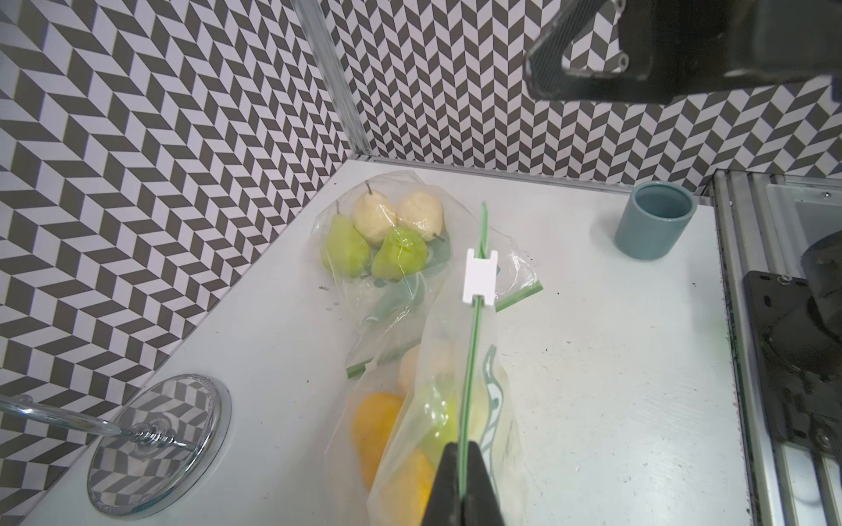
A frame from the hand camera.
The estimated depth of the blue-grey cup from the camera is 38 cm.
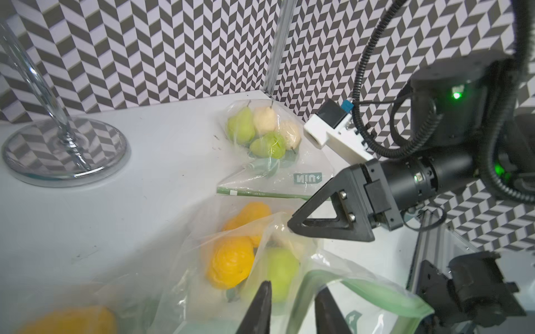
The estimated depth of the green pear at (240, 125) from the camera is 44 cm.
